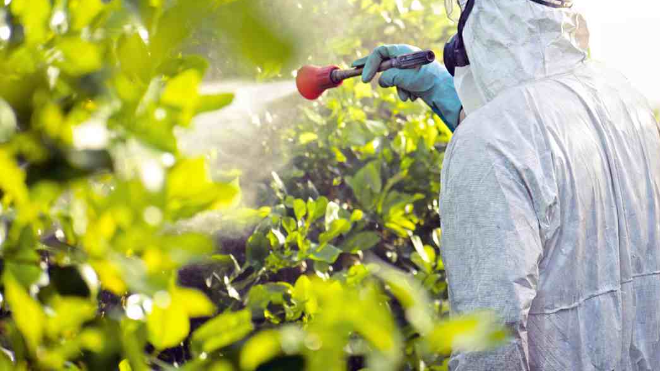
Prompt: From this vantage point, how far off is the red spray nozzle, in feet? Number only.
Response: 7.5

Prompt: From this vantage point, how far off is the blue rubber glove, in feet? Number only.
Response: 7.7

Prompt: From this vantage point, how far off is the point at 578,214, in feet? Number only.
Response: 6.1

